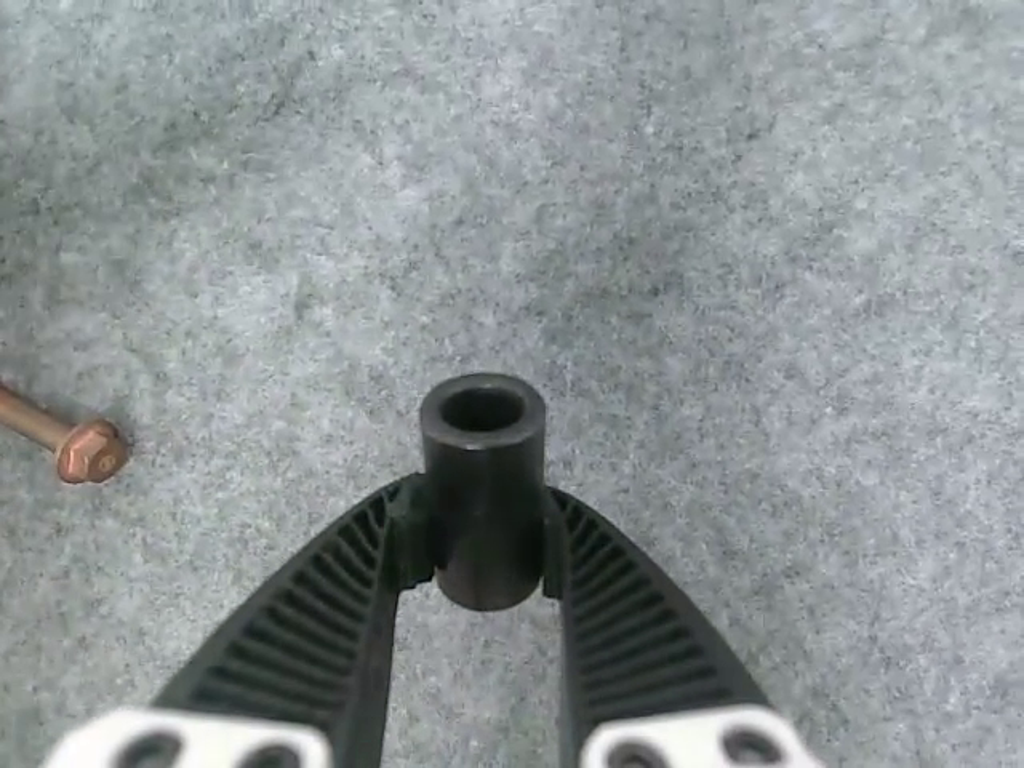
What would a ruler say the black sleeve is, lengthwise in cm? -> 4.2
How far does the camera sit from the black sleeve in cm? -> 11.1
Do you know how wide the black sleeve is in cm? -> 1.9
